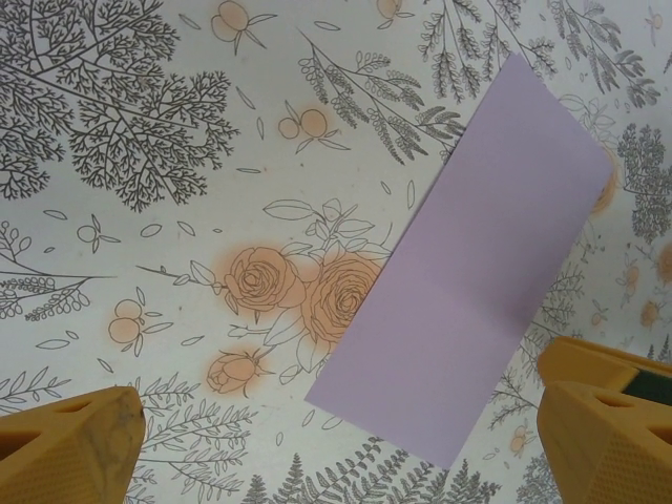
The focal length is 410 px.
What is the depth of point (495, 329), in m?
0.23
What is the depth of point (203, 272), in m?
0.16
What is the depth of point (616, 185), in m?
0.25
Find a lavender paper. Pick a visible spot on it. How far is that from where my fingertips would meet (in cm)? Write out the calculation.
Where the fingertips would meet: at (339, 406), depth ≈ 9.3 cm
Lavender paper: at (473, 273), depth ≈ 21.4 cm
Forward = object depth - fingertip depth = 21.4 - 9.3 = 12.1 cm
Right of the fingertips ≈ 7.2 cm
Down from the fingertips ≈ -2.4 cm
Distance = sqrt(forward^2 + right^2 + down^2) = sqrt(12.1^2 + 7.2^2 + (-2.4)^2) = 14.3 cm
